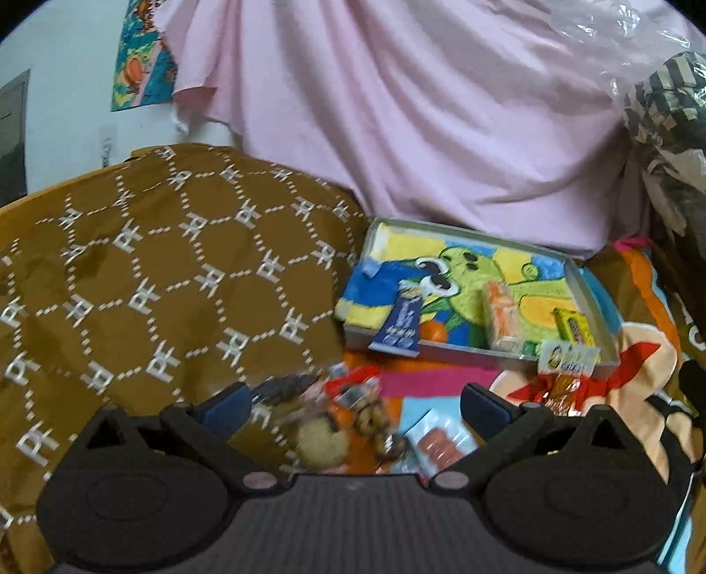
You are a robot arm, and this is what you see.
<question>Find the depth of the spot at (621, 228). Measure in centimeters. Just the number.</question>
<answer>48.3</answer>
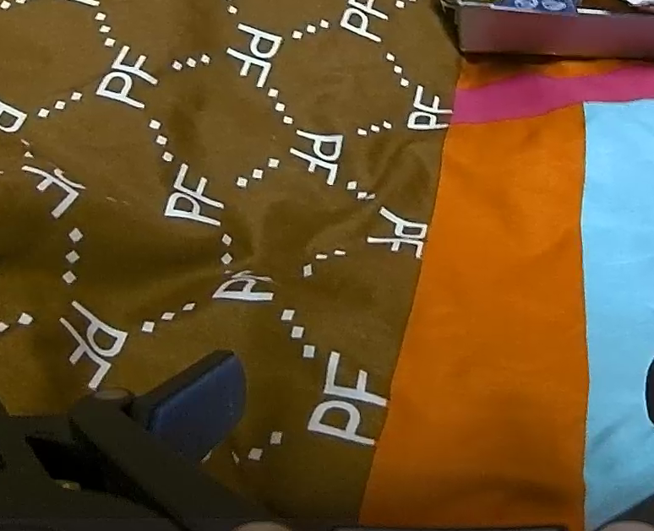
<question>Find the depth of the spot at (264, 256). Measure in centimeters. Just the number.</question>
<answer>28.1</answer>
